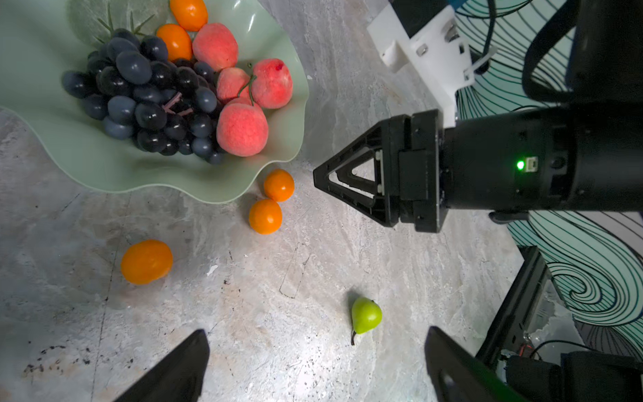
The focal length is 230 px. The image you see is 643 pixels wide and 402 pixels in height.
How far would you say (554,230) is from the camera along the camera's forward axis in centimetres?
49.9

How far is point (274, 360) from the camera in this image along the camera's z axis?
0.212 meters

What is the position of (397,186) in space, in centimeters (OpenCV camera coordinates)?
(4.6, -0.8, 14.2)

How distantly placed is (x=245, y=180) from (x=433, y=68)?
155 mm

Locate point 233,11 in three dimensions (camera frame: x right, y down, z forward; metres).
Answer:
(-0.092, -0.185, 0.243)

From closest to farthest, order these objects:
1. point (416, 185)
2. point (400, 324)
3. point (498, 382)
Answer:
1. point (498, 382)
2. point (416, 185)
3. point (400, 324)

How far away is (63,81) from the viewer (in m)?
0.167

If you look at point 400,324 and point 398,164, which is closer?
point 398,164

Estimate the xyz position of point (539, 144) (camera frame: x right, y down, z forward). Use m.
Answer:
(0.111, -0.027, 0.120)

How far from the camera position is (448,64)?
0.154m

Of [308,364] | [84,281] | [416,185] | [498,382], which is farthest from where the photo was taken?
[308,364]

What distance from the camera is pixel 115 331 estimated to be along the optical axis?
16.7 centimetres

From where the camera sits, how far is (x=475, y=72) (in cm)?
15.6

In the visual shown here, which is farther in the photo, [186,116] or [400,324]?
[400,324]

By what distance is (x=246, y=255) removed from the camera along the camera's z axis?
227mm

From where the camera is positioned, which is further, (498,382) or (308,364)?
(308,364)

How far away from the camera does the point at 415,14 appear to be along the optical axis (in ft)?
0.487

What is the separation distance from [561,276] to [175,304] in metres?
0.738

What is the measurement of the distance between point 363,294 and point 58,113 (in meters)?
0.300

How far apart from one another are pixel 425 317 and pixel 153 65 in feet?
1.273

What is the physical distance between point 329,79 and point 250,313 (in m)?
0.317

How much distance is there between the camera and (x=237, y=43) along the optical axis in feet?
0.833

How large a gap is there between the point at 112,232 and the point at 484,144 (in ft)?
0.891
